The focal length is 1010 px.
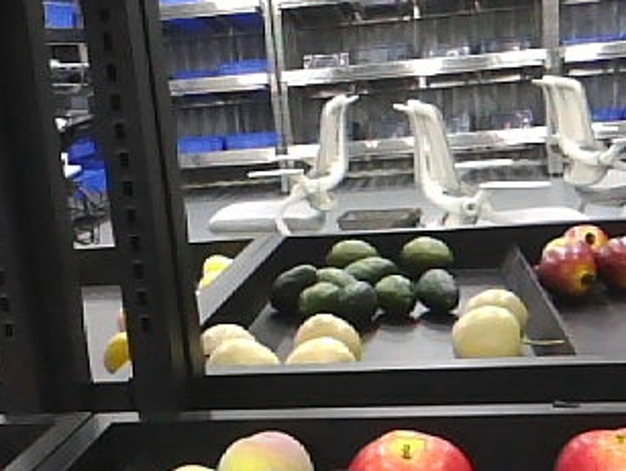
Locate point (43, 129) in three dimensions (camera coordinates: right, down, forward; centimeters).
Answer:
(-24.3, -9.5, 91.8)

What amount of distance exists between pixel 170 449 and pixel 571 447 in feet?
1.137

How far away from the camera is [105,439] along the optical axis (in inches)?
33.99

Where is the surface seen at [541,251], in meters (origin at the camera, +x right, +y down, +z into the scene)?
(0.356, 0.026, 1.584)

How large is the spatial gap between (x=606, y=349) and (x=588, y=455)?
47.8 cm

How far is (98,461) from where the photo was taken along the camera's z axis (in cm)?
84.3

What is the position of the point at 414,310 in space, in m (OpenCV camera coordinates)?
(0.141, 0.106, 1.407)

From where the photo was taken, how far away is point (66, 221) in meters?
0.951

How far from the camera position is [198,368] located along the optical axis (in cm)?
95.7

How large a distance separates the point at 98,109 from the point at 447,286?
0.636 m

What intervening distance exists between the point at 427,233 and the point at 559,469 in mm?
910

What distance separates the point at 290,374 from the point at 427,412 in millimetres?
168

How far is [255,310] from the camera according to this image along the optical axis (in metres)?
1.416

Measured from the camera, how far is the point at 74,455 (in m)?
0.814

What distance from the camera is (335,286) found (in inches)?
53.82

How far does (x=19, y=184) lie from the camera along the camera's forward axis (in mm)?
913

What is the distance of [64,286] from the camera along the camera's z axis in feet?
3.106
